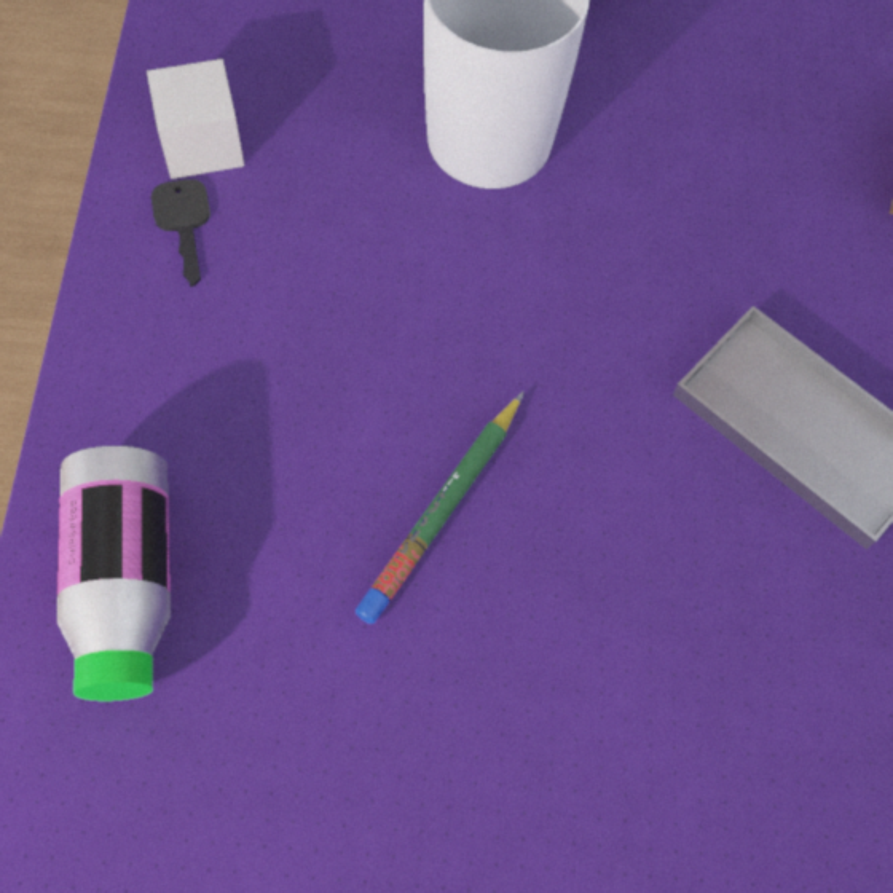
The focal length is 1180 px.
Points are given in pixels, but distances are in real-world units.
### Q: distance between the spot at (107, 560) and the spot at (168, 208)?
20 cm

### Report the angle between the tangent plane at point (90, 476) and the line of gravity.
75 degrees

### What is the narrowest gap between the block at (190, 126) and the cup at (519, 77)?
9 cm

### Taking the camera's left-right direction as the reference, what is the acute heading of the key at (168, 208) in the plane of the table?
78 degrees

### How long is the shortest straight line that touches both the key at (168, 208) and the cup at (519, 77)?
12 cm

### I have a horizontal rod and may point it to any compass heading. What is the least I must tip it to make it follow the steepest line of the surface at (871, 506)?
0 degrees

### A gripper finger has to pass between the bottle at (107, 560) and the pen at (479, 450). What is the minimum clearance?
8 cm

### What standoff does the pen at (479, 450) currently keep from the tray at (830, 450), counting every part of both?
7 cm

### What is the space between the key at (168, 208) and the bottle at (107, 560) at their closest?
10 cm

